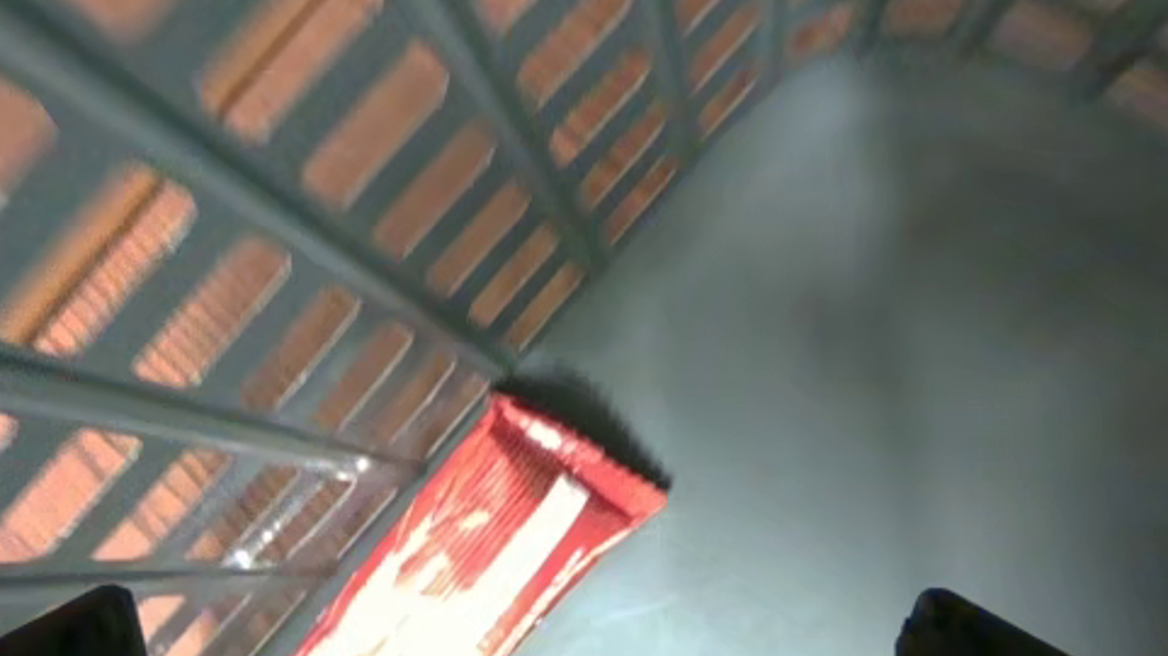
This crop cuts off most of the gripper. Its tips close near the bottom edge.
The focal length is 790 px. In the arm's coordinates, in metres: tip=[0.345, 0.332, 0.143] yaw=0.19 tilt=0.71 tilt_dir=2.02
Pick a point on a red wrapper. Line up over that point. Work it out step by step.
Red wrapper: pixel (530, 501)
Spot straight below the gripper: (610, 580)
Offset right in the image ≈ -0.019 m
Offset up in the image ≈ 0.020 m
Image right, in the arm's axes = (cos(yaw), sin(yaw)) = (cos(0.19), sin(0.19)) = (0.982, 0.189)
Image up, in the arm's axes = (-sin(yaw), cos(yaw)) = (-0.189, 0.982)
Move = offset right × image right + offset up × image up = -0.019 × (0.982, 0.189) + 0.020 × (-0.189, 0.982) = (-0.022, 0.016) m
Target = tip + move = (0.345, 0.332) + (-0.022, 0.016) = (0.323, 0.348) m
Distance to move = √((-0.022)² + 0.016²) = 0.027 m
Lined up to begin with (within 0.02 m)? 0.027 ≥ 0.02, so no
